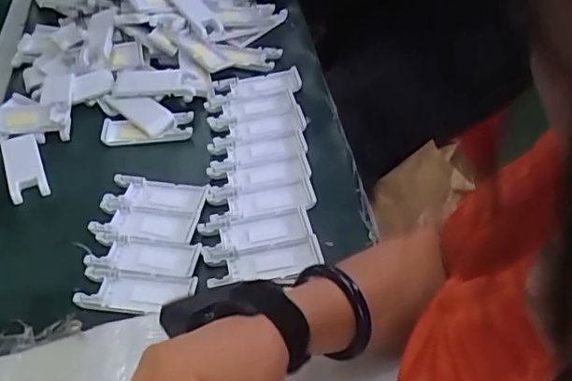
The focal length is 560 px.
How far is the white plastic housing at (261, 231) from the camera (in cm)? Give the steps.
Endpoints: (209, 247), (310, 225)
True span ≈ 9.8 cm
Apparent span = √((310 − 209)² + (247 − 225)²) = 103 px
Depth = focal length × true span / apparent span = 560 × 9.8 / 103 = 53.3 cm
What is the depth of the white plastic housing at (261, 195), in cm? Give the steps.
Endpoints: (207, 202), (314, 193)
True span ≈ 10.7 cm
Apparent span = √((314 − 207)² + (202 − 193)²) = 107 px
Depth = focal length × true span / apparent span = 560 × 10.7 / 107 = 56.0 cm
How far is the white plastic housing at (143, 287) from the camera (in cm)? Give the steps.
Endpoints: (85, 273), (196, 285)
True span ≈ 10.0 cm
Apparent span = √((196 − 85)² + (285 − 273)²) = 112 px
Depth = focal length × true span / apparent span = 560 × 10.0 / 112 = 50.0 cm
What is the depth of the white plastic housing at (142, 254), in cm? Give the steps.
Endpoints: (85, 256), (195, 268)
True span ≈ 10.4 cm
Apparent span = √((195 − 85)² + (268 − 256)²) = 111 px
Depth = focal length × true span / apparent span = 560 × 10.4 / 111 = 52.5 cm
